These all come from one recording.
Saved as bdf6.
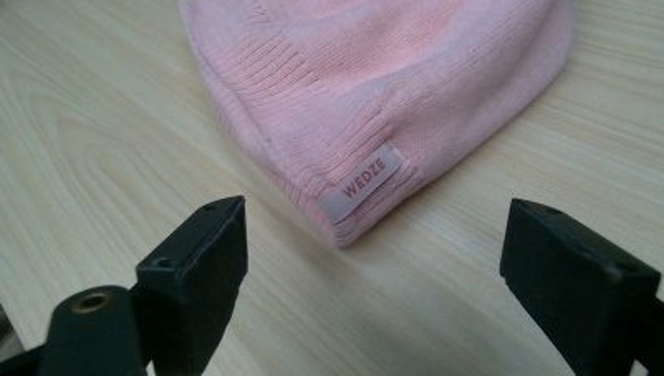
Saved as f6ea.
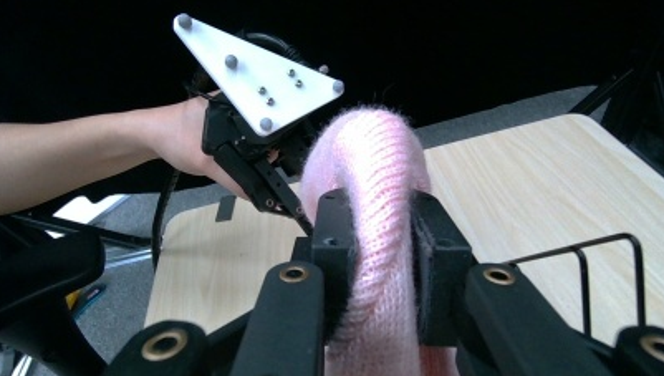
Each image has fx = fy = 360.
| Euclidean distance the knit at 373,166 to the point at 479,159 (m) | 0.418 |
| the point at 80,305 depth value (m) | 1.285 |
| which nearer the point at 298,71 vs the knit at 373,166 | knit at 373,166 |
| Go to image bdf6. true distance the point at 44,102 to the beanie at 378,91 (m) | 0.228 |
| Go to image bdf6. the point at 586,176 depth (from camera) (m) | 0.139 |
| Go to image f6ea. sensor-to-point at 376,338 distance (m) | 0.074 |
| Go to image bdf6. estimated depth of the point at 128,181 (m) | 0.185 |
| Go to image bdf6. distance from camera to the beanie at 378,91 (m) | 0.135 |
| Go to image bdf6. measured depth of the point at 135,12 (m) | 0.275 |
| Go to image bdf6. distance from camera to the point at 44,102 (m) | 0.235 |
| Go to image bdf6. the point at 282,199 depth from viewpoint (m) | 0.161 |
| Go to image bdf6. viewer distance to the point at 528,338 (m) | 0.115 |
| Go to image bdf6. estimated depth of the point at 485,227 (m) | 0.137 |
